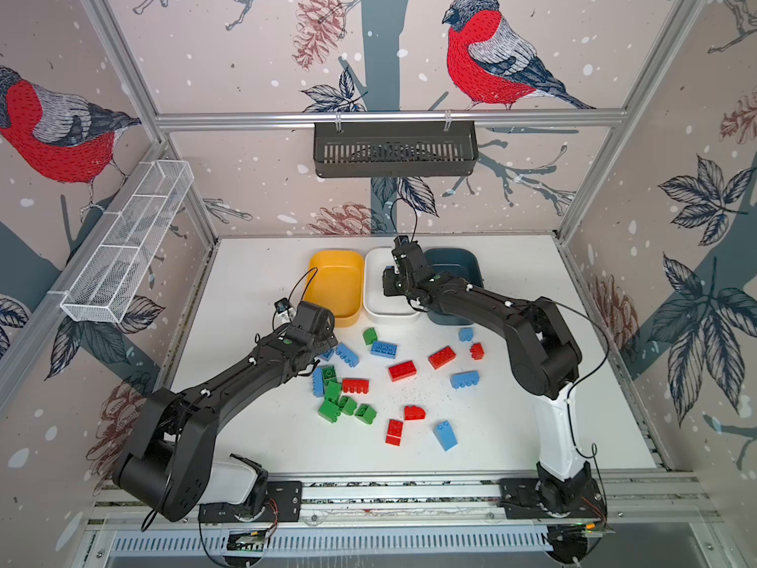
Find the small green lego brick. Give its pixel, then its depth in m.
(370, 335), 0.974 m
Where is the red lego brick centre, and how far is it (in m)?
(476, 349), 0.940 m
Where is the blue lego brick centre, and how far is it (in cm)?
(379, 348), 94.9 cm
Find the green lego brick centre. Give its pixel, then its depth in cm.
(333, 390), 87.7 cm
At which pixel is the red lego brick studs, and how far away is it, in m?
(349, 385), 0.884 m
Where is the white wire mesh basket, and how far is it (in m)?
(108, 286), 0.718 m
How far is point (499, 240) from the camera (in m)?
1.255
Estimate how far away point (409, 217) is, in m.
1.223
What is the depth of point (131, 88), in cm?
86.1
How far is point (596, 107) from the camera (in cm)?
94.7
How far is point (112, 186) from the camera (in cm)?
84.2
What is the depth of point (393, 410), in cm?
86.8
